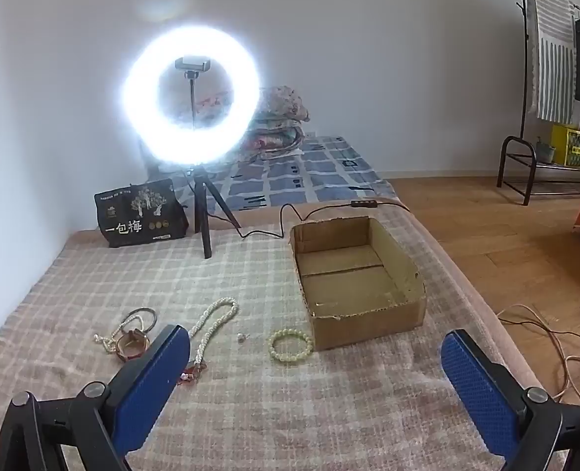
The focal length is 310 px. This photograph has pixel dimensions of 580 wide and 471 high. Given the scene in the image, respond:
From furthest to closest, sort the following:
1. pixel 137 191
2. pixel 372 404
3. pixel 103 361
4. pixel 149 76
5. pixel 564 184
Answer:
pixel 564 184, pixel 137 191, pixel 149 76, pixel 103 361, pixel 372 404

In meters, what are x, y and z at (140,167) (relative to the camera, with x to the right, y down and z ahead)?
(-0.710, -0.319, 1.289)

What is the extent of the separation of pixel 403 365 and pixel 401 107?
5.834 feet

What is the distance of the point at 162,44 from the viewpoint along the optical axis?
463 mm

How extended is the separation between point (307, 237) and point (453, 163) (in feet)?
5.89

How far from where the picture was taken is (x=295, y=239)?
0.60 meters

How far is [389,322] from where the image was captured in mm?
384

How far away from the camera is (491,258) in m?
1.06

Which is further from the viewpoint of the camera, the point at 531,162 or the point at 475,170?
the point at 475,170

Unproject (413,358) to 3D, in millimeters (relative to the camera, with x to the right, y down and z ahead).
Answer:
(165, 168, 365)

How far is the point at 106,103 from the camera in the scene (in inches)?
37.46

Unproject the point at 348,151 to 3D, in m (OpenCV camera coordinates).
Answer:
(0.277, -0.405, 1.411)

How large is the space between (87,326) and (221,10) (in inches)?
69.58

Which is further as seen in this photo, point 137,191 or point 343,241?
point 137,191

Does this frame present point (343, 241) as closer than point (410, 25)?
Yes

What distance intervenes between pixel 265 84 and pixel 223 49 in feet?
4.24

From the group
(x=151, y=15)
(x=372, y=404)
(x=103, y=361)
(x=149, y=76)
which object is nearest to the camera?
(x=372, y=404)

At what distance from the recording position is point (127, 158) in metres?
1.16

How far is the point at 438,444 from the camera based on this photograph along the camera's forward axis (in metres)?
0.25

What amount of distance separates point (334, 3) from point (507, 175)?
1.72 meters

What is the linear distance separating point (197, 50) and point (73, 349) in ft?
1.93

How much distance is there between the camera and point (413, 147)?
73.05 inches

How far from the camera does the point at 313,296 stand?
1.620 ft
